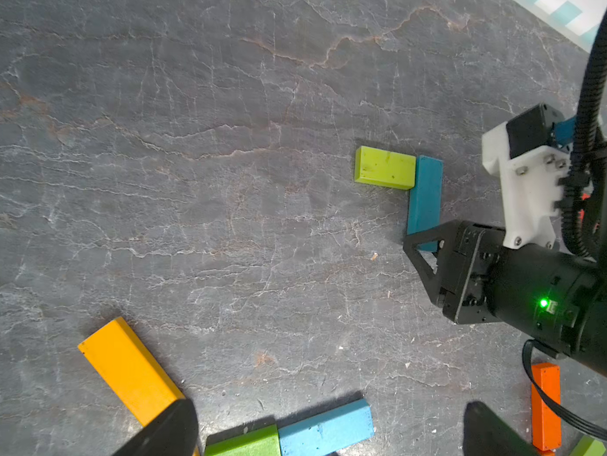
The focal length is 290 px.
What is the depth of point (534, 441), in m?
0.348
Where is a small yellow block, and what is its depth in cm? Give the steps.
Position in the image: (382, 168)
Opposite edges: (382, 185), (388, 151)
Size in pixels = √((388 − 382)² + (185 − 151)²) = 35 px
Real size ≈ 3.2 cm
Depth = focal length × real size / size in pixels = 290 × 3.2 / 35 = 26.5 cm
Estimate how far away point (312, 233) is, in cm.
27.7
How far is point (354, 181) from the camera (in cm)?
28.9
